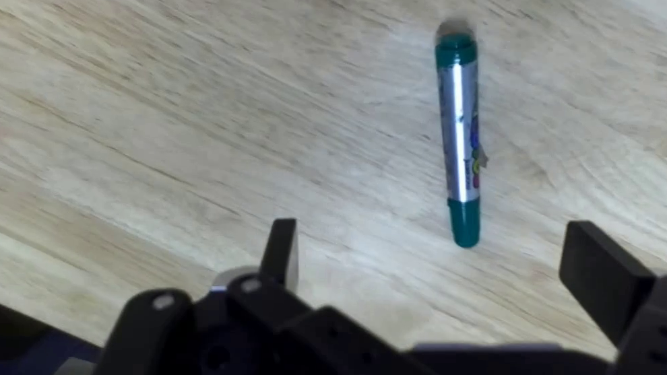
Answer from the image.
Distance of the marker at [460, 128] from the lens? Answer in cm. 24.3 cm.
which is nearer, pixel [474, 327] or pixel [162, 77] Pixel [162, 77].
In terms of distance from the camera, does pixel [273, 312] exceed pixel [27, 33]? No.
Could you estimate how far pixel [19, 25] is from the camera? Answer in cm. 27.2 cm.
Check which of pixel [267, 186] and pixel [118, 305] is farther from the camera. Pixel [118, 305].
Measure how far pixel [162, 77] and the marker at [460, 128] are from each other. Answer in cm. 16.3 cm.
